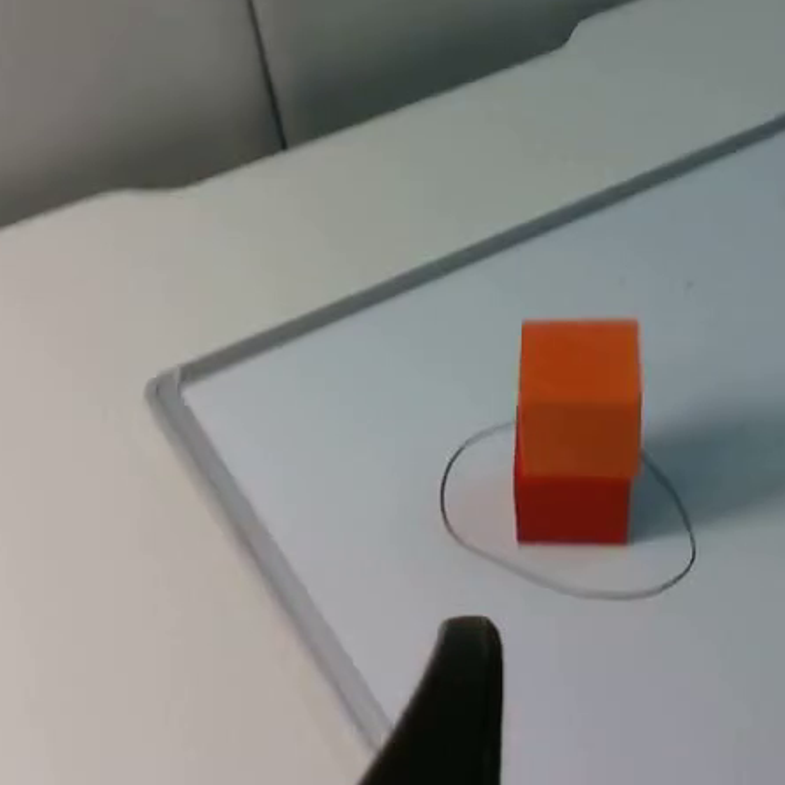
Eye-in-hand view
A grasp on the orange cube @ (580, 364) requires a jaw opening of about 4.8 centimetres.
